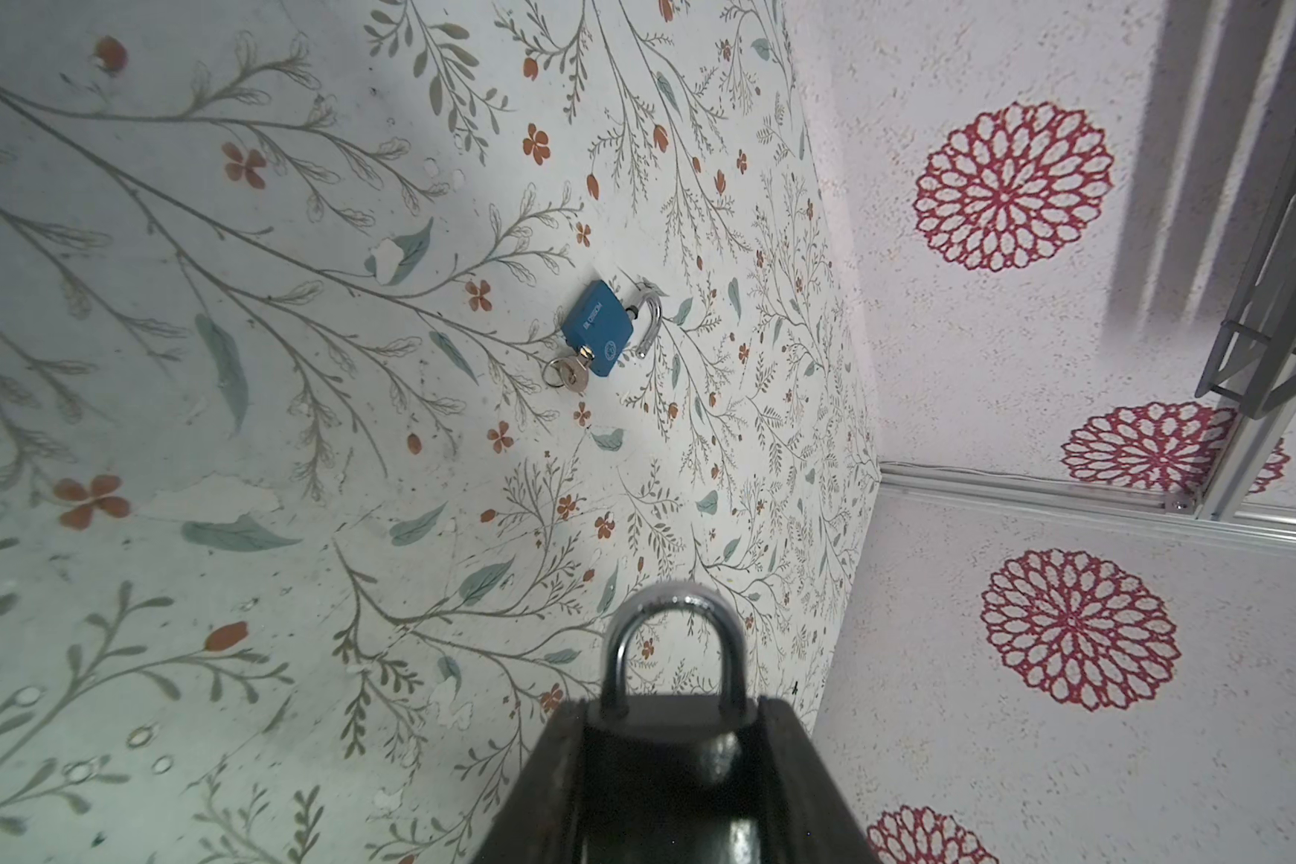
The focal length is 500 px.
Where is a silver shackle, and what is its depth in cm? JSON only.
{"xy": [666, 597], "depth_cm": 9.4}
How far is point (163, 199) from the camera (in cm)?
14.6
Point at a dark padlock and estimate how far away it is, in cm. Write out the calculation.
Location: (672, 749)
Edge pixels: (585, 734), (756, 734)
Size in pixels = 756 − 585 = 171 px
True size ≈ 2.9 cm
Depth = focal length × true size / size in pixels = 500 × 2.9 / 171 = 8.5 cm
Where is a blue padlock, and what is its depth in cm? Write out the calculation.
Location: (597, 330)
Edge pixels: (580, 355), (619, 302)
Size in pixels = √((619 − 580)² + (355 − 302)²) = 66 px
True size ≈ 3.7 cm
Depth = focal length × true size / size in pixels = 500 × 3.7 / 66 = 28.0 cm
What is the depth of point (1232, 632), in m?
0.600
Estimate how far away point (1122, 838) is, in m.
0.544
